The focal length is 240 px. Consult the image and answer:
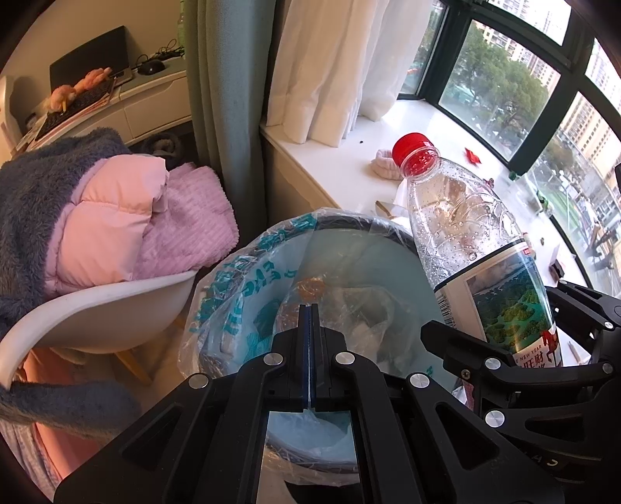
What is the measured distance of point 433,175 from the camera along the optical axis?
11.9 centimetres

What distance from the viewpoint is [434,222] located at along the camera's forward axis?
0.111 m

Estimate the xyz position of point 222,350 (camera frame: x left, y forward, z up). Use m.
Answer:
(0.069, 0.173, -0.080)

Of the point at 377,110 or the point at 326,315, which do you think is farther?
the point at 377,110

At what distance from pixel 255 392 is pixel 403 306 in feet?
0.873

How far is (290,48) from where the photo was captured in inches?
13.39

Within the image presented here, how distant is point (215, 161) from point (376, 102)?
1.459ft

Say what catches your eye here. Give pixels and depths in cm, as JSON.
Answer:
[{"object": "bin liner", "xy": [241, 287], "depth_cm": 20.2}]

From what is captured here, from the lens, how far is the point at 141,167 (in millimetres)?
211

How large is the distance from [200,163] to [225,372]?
19.65 inches

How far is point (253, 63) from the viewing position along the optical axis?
1.086ft

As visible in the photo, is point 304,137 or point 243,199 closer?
point 304,137

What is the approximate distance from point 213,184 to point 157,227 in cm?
15.9

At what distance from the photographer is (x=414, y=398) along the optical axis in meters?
0.056

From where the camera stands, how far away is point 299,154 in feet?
1.477

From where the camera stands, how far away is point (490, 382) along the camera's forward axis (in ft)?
0.193

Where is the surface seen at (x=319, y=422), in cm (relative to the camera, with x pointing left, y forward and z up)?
(-1.4, 24.1, -21.2)

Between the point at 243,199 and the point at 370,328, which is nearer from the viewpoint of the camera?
the point at 370,328
